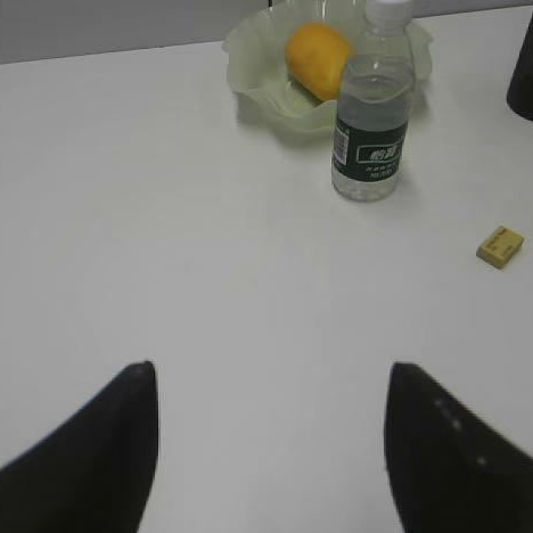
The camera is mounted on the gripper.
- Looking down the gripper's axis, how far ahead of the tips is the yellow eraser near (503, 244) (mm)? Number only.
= 318
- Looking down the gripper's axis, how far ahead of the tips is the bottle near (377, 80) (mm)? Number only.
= 334
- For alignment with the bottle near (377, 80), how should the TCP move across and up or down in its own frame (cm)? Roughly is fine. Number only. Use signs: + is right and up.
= 8, 5
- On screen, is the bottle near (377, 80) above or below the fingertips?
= above
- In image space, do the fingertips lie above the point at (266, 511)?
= yes
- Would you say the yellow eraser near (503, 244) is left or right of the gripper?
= right
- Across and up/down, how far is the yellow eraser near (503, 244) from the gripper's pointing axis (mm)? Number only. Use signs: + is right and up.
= 188, -76
